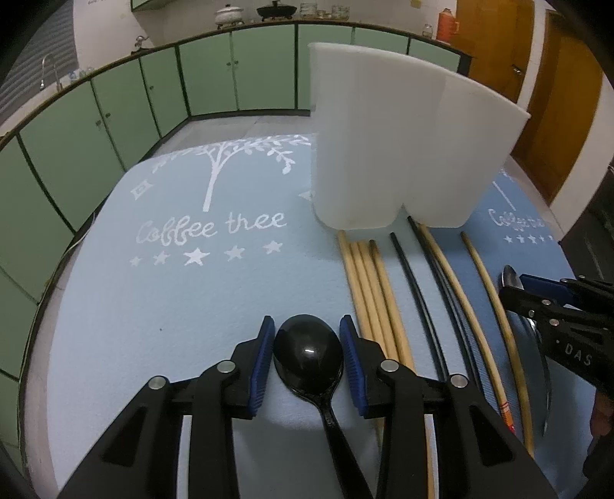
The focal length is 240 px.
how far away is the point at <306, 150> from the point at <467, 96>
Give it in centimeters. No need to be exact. 18 cm
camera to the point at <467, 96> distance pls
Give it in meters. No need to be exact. 0.08 m
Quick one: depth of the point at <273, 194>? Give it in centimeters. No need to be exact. 19 cm
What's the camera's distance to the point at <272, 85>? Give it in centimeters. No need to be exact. 133 cm
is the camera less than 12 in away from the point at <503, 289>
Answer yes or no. yes
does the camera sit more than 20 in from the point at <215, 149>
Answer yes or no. no
